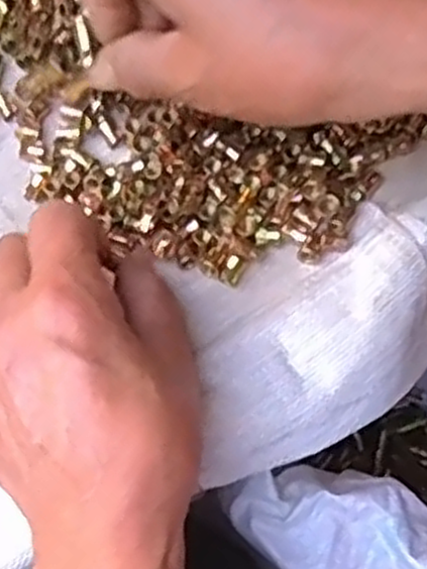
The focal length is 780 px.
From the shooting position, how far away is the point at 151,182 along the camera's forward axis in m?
0.337

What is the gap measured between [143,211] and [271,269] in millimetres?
59

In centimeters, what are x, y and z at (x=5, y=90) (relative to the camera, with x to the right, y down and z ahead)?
(-9.3, -8.6, 36.0)

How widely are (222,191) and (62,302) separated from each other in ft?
0.362

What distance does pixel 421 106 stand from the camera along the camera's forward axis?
0.279m

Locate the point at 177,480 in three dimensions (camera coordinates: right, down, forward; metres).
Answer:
(-0.011, 0.063, 0.246)

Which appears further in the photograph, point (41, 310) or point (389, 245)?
point (389, 245)

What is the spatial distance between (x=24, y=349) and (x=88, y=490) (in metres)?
0.051

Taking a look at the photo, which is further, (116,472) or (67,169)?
(67,169)

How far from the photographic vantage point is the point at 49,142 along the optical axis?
353mm

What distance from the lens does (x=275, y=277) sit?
33.4cm

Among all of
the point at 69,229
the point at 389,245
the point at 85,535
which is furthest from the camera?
the point at 389,245

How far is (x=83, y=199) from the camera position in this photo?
1.109ft

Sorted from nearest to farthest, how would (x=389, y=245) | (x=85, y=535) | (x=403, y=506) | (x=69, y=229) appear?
(x=85, y=535) < (x=69, y=229) < (x=389, y=245) < (x=403, y=506)

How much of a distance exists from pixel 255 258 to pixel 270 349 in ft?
0.126

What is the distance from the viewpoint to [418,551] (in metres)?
0.346

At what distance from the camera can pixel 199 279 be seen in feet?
1.085

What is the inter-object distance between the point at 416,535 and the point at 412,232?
0.449 feet

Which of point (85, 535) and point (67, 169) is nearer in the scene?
point (85, 535)

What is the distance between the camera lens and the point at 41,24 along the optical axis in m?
0.358

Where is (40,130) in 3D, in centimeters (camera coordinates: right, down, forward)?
(-7.7, -6.7, 35.4)

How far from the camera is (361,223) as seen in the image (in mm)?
347

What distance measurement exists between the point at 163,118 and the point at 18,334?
0.430 ft
